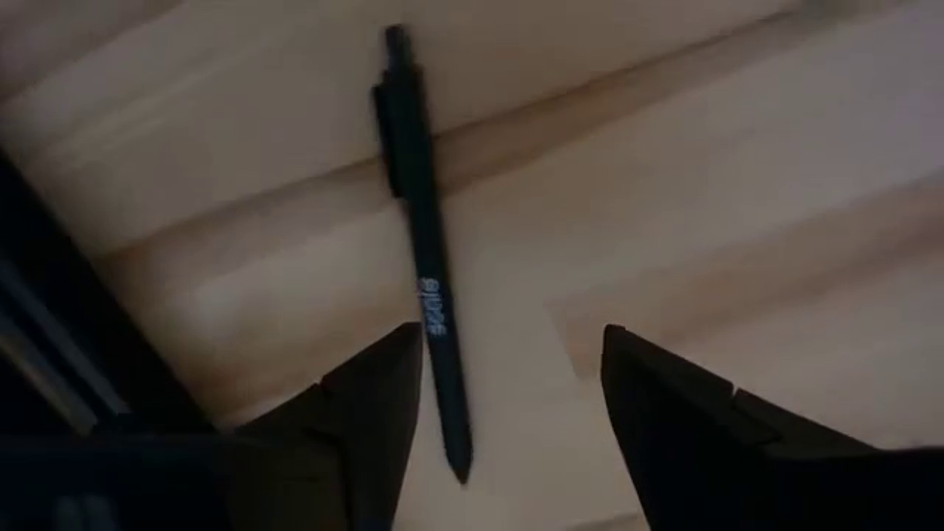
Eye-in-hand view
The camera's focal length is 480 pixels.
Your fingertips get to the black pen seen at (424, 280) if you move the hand 0.03 m to the left, 0.00 m up and 0.03 m forward.
